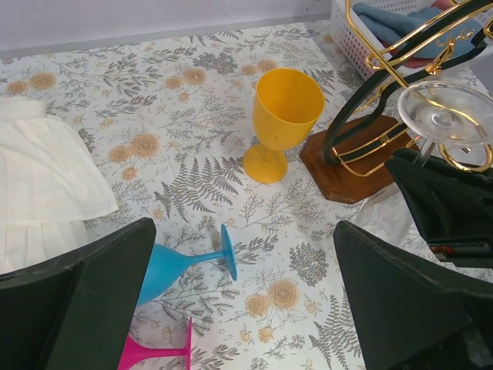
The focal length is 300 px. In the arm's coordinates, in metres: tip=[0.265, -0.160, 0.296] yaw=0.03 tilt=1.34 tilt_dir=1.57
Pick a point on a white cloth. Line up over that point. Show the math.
White cloth: pixel (54, 188)
Going straight down, the gripper lands at: (211, 296)
Error right in the image ≈ -0.223 m
Error up in the image ≈ 0.132 m
Image right, in the arm's axes = (cos(yaw), sin(yaw)) = (cos(0.03), sin(0.03)) = (1.000, 0.030)
Image up, in the arm's axes = (-sin(yaw), cos(yaw)) = (-0.030, 1.000)
Move = error right · image right + error up · image up = -0.223 · (1.000, 0.030) + 0.132 · (-0.030, 1.000) = (-0.227, 0.125) m
Goal = tip + move = (0.265, -0.160) + (-0.227, 0.125) = (0.038, -0.035) m
Distance to move = √((-0.227)² + 0.125²) = 0.259 m
Lined up already (within 0.02 m)? 0.259 ≥ 0.02, so no
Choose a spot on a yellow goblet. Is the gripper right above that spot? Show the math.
Yellow goblet: pixel (288, 105)
Going straight down, the gripper lands at: (211, 296)
Error right in the image ≈ 0.084 m
Error up in the image ≈ 0.232 m
Image right, in the arm's axes = (cos(yaw), sin(yaw)) = (cos(0.03), sin(0.03)) = (1.000, 0.030)
Image up, in the arm's axes = (-sin(yaw), cos(yaw)) = (-0.030, 1.000)
Move = error right · image right + error up · image up = 0.084 · (1.000, 0.030) + 0.232 · (-0.030, 1.000) = (0.077, 0.235) m
Goal = tip + move = (0.265, -0.160) + (0.077, 0.235) = (0.342, 0.075) m
Distance to move = √(0.077² + 0.235²) = 0.247 m
Lined up (within 0.02 m)? 0.247 ≥ 0.02, so no
